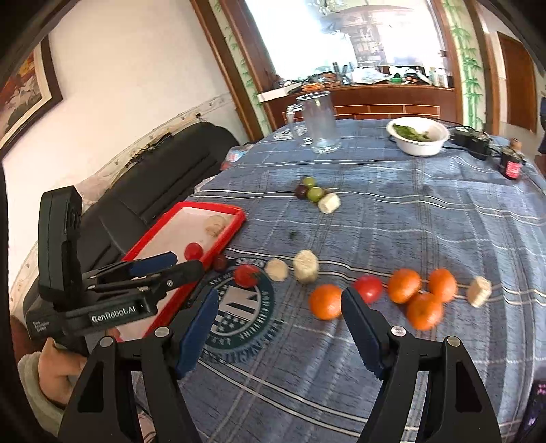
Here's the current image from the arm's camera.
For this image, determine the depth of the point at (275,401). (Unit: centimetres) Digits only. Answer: 14.9
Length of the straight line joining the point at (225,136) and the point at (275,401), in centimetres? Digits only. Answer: 149.6
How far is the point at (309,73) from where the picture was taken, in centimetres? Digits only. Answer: 111.4
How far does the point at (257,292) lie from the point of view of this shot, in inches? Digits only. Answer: 10.0
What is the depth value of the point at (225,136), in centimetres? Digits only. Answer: 132.8
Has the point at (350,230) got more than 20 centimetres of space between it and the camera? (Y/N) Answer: Y
